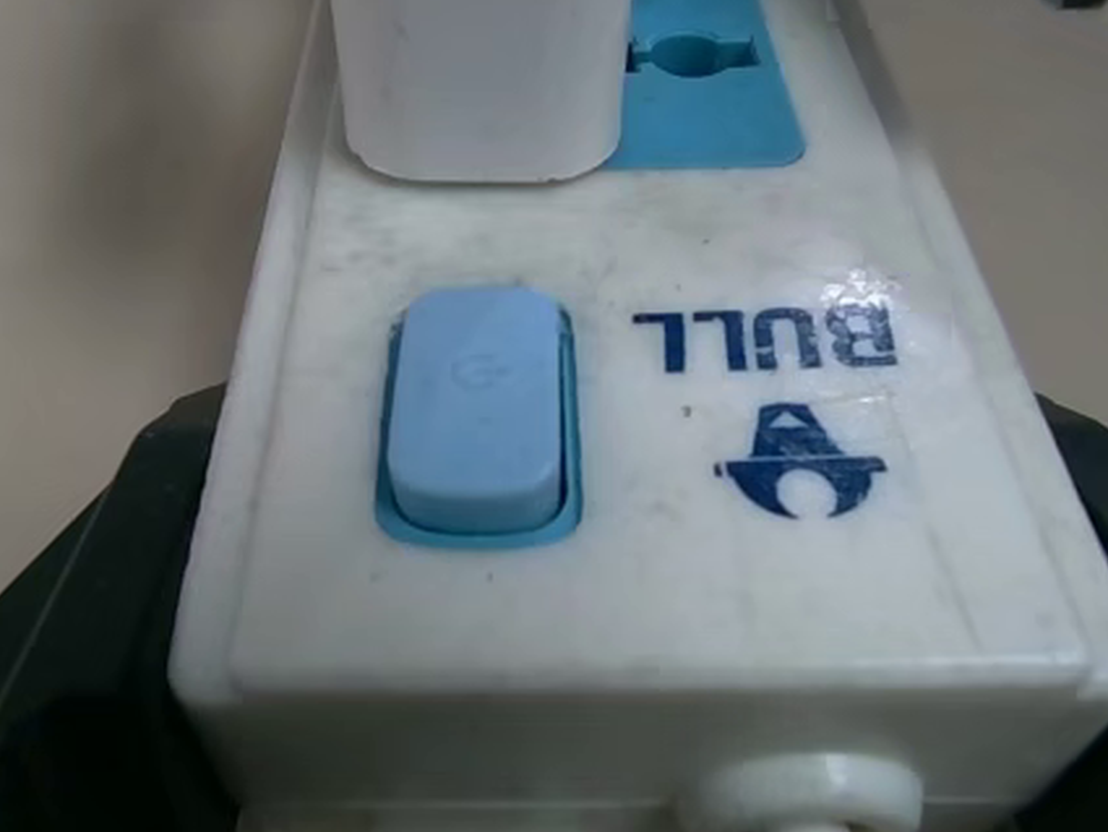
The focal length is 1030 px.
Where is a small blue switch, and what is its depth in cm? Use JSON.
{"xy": [473, 455], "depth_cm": 6.6}
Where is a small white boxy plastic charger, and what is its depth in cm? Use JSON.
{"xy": [809, 624], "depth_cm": 6.2}
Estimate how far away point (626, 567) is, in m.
0.07
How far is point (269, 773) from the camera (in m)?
0.07
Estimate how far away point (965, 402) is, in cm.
7.1
